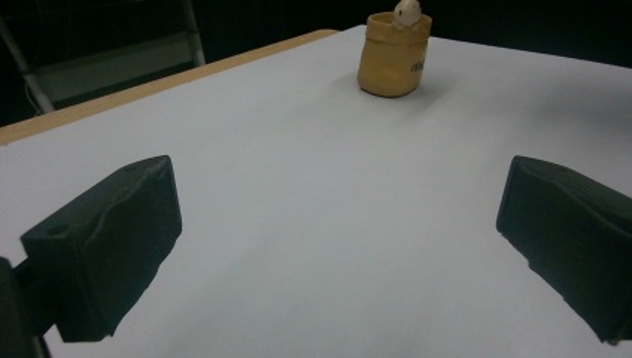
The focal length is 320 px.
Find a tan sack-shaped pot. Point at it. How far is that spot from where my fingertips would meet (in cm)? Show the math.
Where the fingertips would meet: at (344, 184), depth ≈ 11.2 cm
Tan sack-shaped pot: at (395, 44), depth ≈ 34.3 cm
Ahead = object depth - fingertip depth = 34.3 - 11.2 = 23.1 cm
Right of the fingertips ≈ 7.5 cm
Down from the fingertips ≈ -14.6 cm
Distance = √(ahead² + right² + down²) = √(23.1² + 7.5² + (-14.6)²) = 28.3 cm
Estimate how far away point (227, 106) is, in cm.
37.0
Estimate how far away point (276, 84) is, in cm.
42.1
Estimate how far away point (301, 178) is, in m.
0.260
